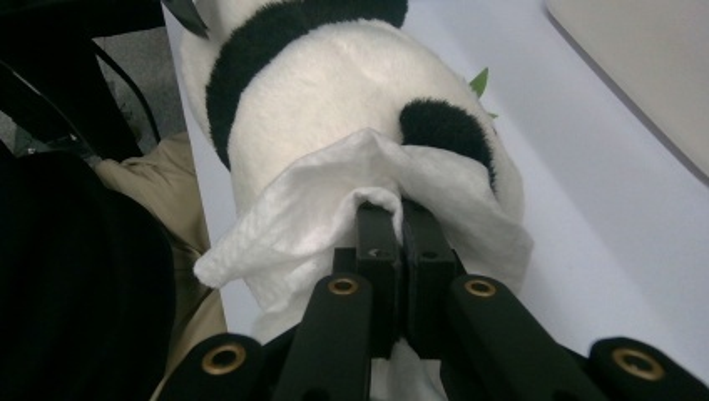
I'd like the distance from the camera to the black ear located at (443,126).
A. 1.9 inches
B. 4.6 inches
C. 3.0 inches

B. 4.6 inches

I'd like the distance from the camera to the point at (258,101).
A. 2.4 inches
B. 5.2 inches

B. 5.2 inches

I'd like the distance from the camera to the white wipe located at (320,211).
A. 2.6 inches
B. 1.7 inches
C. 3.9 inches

C. 3.9 inches

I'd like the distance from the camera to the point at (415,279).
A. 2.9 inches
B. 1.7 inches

A. 2.9 inches

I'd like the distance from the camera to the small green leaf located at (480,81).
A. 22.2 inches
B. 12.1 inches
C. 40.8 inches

B. 12.1 inches

